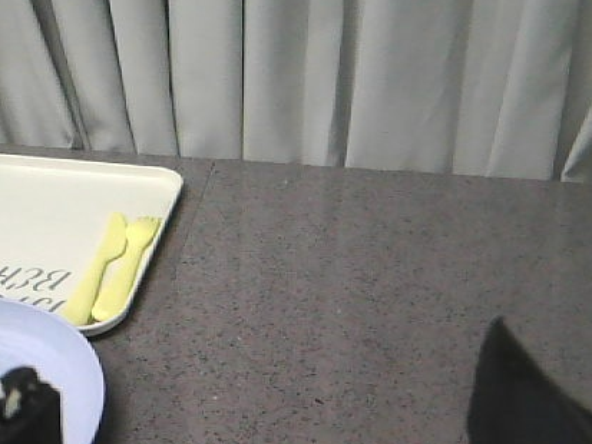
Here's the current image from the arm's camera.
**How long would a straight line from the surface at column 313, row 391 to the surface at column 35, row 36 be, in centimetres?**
~46.4 centimetres

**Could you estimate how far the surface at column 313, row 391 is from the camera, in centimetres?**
~47.0 centimetres

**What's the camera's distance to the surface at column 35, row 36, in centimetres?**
~69.6 centimetres

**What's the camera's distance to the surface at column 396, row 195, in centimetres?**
~72.2 centimetres

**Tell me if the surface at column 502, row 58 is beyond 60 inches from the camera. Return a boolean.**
False

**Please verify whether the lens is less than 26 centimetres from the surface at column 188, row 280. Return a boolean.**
False

